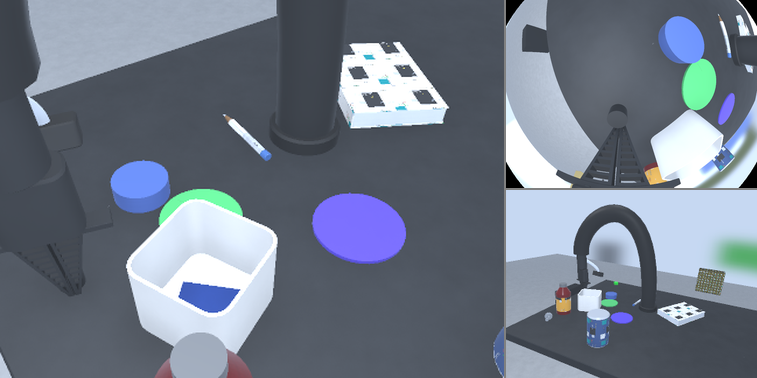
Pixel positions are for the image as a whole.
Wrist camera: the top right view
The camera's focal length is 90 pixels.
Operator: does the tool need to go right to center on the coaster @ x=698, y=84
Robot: Yes.
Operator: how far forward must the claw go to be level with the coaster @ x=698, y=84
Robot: 0.7 cm.
